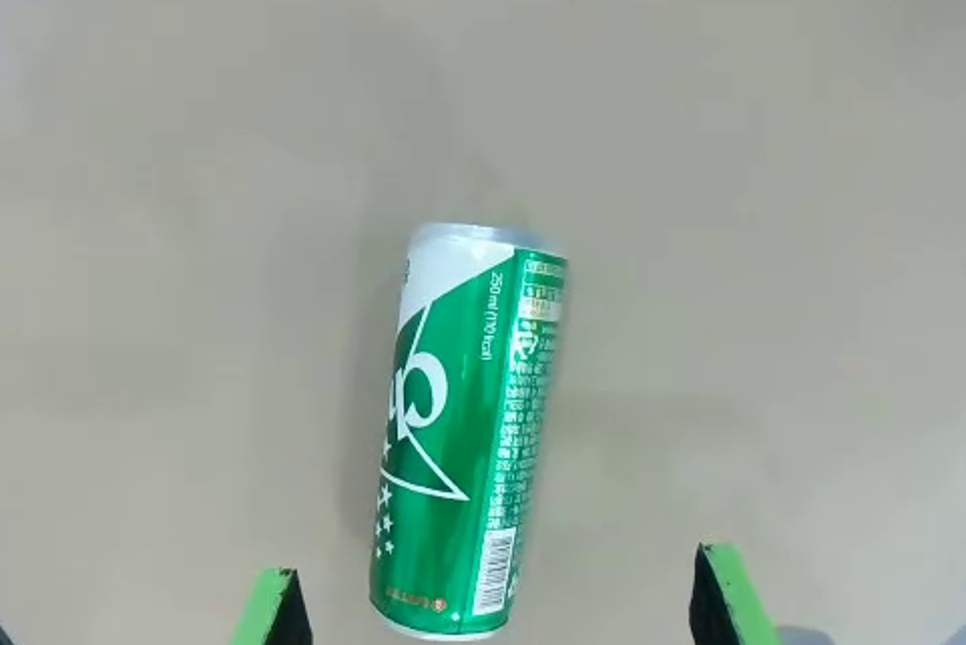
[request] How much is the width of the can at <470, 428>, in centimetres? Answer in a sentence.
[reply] The physical width of the can at <470, 428> comes out to 5.0 centimetres.
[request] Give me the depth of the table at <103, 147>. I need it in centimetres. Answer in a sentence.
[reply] The camera sees the table at <103, 147> at a depth of 27.5 centimetres.
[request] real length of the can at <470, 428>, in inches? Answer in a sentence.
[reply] The object referred to as the can at <470, 428> is roughly 5.4 inches long.
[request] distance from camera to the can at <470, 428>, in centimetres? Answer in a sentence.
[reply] The camera is separated from the can at <470, 428> by 22.2 centimetres.
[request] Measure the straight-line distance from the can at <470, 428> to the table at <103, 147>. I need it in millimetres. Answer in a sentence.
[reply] The 3D distance between the can at <470, 428> and the table at <103, 147> comes to 194 millimetres.
